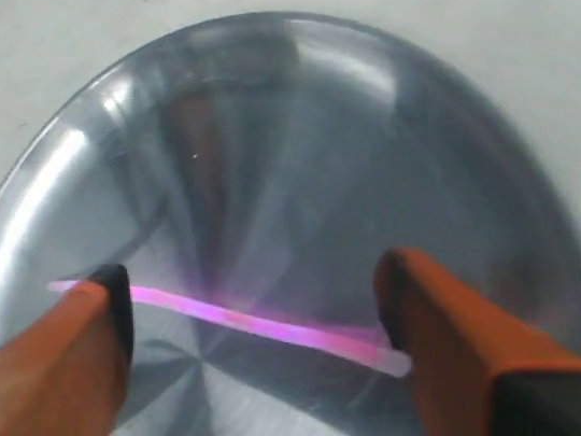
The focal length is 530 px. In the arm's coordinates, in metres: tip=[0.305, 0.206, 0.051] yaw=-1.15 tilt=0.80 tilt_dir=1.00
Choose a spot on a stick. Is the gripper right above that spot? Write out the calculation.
Stick: pixel (267, 324)
Going straight down, the gripper lands at: (335, 306)
Error right in the picture ≈ -0.022 m
Error up in the picture ≈ -0.005 m
Picture right, in the arm's axes = (cos(yaw), sin(yaw)) = (cos(-1.15), sin(-1.15)) = (0.408, -0.913)
Picture up, in the arm's axes = (-sin(yaw), cos(yaw)) = (0.913, 0.408)
Move = error right · picture right + error up · picture up = -0.022 · (0.408, -0.913) + (-0.005) · (0.913, 0.408) = (-0.014, 0.018) m
Target = tip + move = (0.305, 0.206) + (-0.014, 0.018) = (0.291, 0.224) m
Length of the move = √((-0.014)² + 0.018²) = 0.023 m
Lined up (within 0.02 m)? 0.023 ≥ 0.02, so no
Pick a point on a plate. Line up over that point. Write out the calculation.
Plate: pixel (342, 113)
Going straight down, the gripper lands at: (335, 306)
Error right in the picture ≈ 0.005 m
Error up in the picture ≈ 0.061 m
Picture right, in the arm's axes = (cos(yaw), sin(yaw)) = (cos(-1.15), sin(-1.15)) = (0.408, -0.913)
Picture up, in the arm's axes = (-sin(yaw), cos(yaw)) = (0.913, 0.408)
Move = error right · picture right + error up · picture up = 0.005 · (0.408, -0.913) + 0.061 · (0.913, 0.408) = (0.058, 0.020) m
Target = tip + move = (0.305, 0.206) + (0.058, 0.020) = (0.363, 0.226) m
Length of the move = √(0.058² + 0.020²) = 0.061 m
Lined up before moving (within 0.02 m)? 0.061 ≥ 0.02, so no
